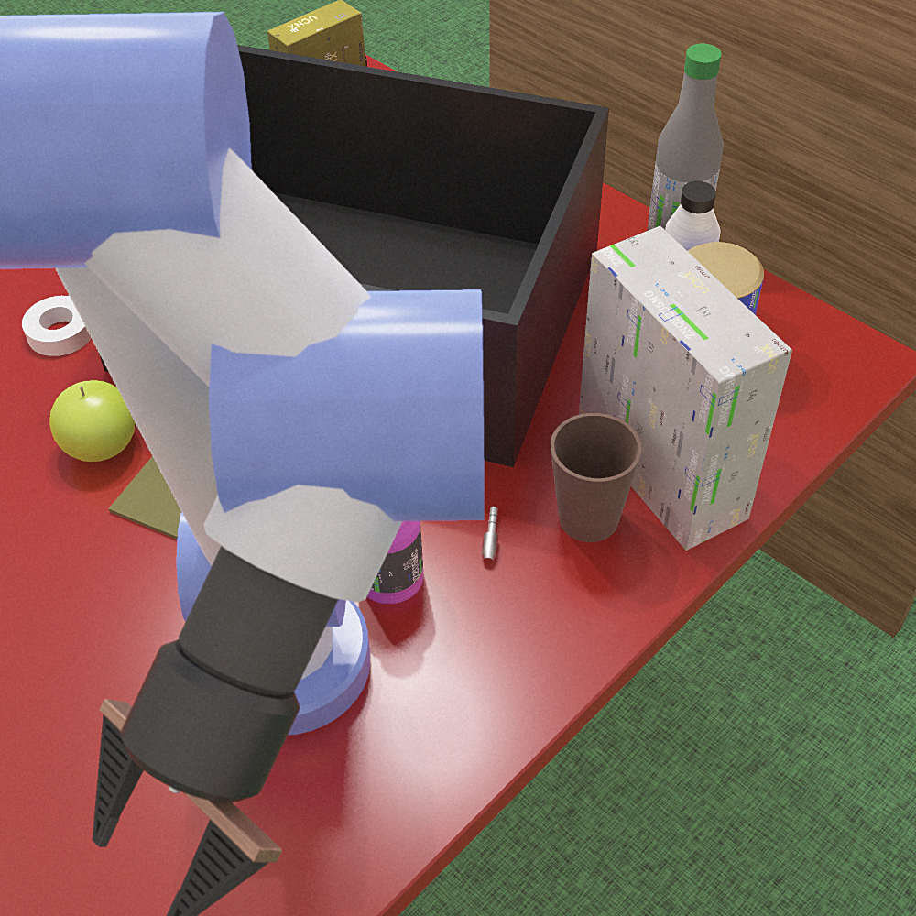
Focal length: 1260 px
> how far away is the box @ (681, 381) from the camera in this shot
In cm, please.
93.1 centimetres
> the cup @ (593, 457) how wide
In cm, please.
6.1 centimetres
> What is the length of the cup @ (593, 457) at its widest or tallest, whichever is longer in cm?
10.7 centimetres
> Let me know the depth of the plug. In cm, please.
103.2 centimetres
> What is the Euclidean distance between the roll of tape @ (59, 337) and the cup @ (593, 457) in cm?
52.1 centimetres
